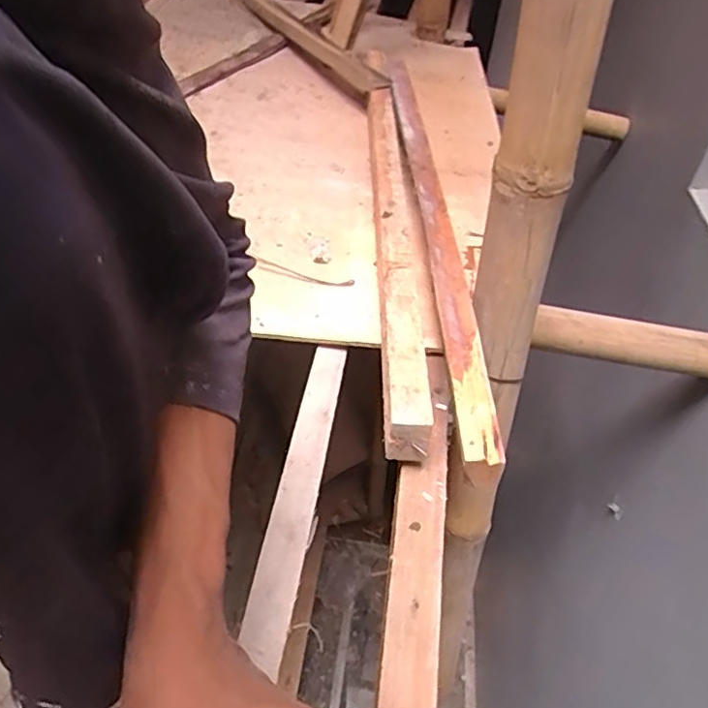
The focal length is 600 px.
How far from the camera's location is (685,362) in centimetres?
86.6

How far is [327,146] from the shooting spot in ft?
3.270

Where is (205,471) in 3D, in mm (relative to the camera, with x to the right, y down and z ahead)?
(-65, 51, 263)

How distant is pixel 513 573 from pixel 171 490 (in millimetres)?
1561

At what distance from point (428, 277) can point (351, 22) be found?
30.94 inches

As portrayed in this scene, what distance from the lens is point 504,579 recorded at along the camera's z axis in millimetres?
1648

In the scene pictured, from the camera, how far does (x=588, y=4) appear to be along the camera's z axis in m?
0.445

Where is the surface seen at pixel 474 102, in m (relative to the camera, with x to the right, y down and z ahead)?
(0.245, -0.513, 1.212)

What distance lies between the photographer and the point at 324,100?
1.142m

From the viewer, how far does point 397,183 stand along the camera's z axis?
0.811m

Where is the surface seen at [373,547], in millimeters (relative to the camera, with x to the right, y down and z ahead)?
(90, 895, 2781)

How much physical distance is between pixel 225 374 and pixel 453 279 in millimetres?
421

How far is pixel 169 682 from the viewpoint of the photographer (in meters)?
0.213

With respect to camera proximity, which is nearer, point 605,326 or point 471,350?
point 471,350

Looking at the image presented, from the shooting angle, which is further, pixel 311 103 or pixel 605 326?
pixel 311 103

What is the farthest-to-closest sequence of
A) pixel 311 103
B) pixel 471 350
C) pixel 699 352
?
pixel 311 103
pixel 699 352
pixel 471 350

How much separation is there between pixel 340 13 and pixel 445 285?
2.752 feet

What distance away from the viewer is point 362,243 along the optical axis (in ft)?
2.640

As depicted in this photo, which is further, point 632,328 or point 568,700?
point 568,700

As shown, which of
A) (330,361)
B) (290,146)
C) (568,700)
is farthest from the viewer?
(568,700)

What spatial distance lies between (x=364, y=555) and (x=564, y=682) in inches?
57.67

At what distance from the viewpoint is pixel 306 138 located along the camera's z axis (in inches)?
39.87

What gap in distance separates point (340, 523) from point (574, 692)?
1.626m
